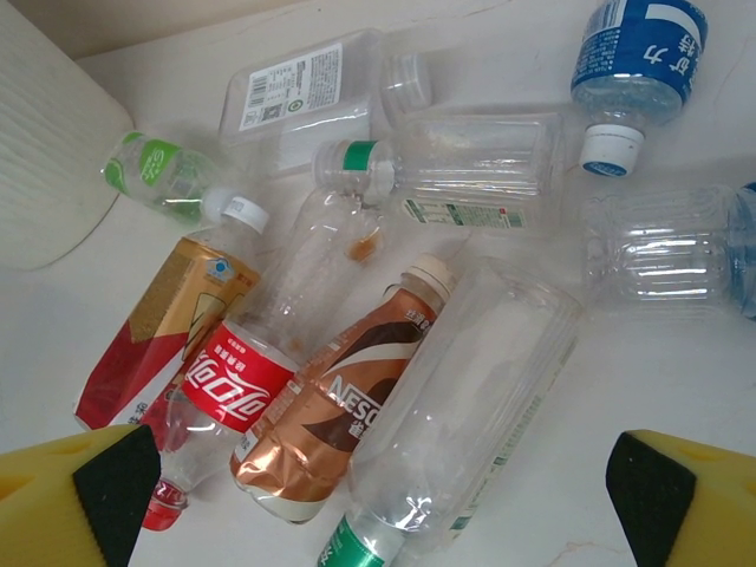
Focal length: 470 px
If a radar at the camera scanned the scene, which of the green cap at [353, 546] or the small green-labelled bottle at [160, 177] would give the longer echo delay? The small green-labelled bottle.
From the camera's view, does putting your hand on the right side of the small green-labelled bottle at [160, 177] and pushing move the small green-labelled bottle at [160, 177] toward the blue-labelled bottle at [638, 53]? No.
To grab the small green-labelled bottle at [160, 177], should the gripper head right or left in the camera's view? Left.
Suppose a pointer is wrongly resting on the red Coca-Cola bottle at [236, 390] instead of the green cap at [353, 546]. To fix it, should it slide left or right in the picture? Right.
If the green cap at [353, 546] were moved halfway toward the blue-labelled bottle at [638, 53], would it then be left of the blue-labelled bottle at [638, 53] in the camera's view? Yes.
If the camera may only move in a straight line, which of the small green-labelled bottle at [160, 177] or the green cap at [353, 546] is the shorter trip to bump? The green cap.
